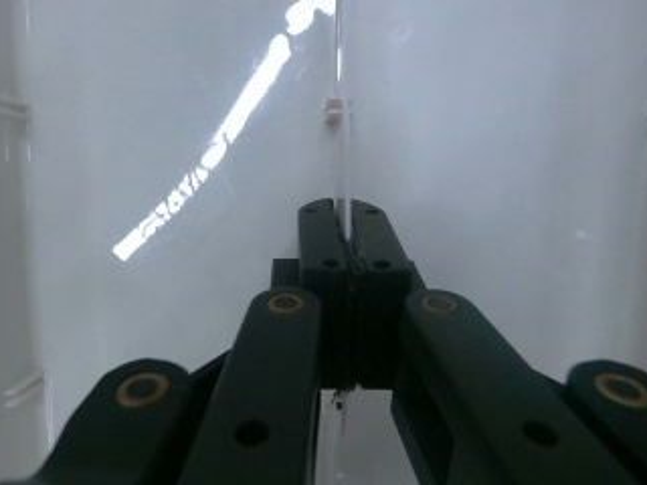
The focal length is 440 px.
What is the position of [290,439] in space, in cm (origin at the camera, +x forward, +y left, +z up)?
(5.1, 0.4, -2.3)

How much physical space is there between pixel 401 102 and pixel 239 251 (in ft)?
0.23

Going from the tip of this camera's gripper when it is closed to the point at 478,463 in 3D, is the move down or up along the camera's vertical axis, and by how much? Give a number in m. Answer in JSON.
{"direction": "down", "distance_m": 0.025}

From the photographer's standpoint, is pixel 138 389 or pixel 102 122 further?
pixel 102 122

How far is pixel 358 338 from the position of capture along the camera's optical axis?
3.44 inches

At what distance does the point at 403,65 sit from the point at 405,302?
0.09 m

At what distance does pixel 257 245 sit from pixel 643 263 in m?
0.13

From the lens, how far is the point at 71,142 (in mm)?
144

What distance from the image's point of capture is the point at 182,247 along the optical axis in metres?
0.15

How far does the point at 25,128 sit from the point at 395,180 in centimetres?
12.4

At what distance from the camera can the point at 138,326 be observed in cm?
15.2

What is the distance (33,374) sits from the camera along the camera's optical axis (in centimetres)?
15.4

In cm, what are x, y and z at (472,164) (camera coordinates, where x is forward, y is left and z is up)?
(14.1, -4.7, 2.5)

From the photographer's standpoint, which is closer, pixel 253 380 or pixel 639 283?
pixel 253 380

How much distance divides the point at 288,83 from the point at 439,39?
0.160 ft

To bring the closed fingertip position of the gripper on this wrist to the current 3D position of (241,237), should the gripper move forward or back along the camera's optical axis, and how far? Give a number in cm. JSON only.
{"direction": "forward", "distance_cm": 3.5}

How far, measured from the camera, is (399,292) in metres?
0.09

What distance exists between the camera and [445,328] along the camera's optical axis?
73 mm

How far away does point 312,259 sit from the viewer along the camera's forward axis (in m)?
0.09

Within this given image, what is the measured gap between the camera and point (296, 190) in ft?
0.47

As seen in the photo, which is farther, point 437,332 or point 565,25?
point 565,25

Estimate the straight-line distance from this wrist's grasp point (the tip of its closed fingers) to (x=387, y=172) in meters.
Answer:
0.04

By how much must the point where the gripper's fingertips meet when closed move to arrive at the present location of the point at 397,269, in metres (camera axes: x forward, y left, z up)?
(-0.028, -0.008, -0.003)

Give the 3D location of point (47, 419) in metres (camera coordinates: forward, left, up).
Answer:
(0.160, 0.103, -0.066)

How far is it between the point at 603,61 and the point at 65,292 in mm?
192
